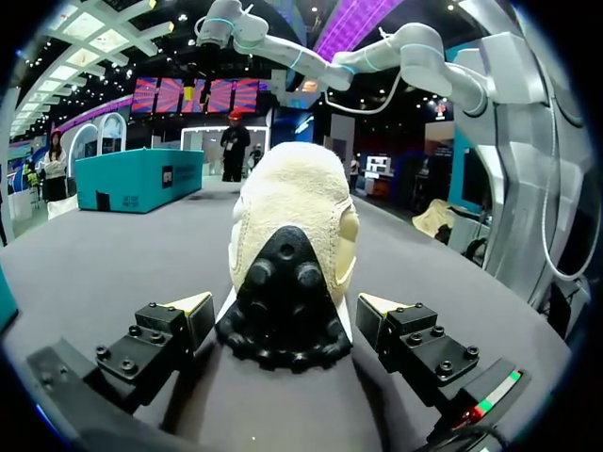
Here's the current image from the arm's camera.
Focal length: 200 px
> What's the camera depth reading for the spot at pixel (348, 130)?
It's 584.7 centimeters away.
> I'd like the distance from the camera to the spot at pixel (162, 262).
19.0 centimeters, roughly.
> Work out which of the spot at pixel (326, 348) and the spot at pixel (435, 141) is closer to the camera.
The spot at pixel (326, 348), it seems.
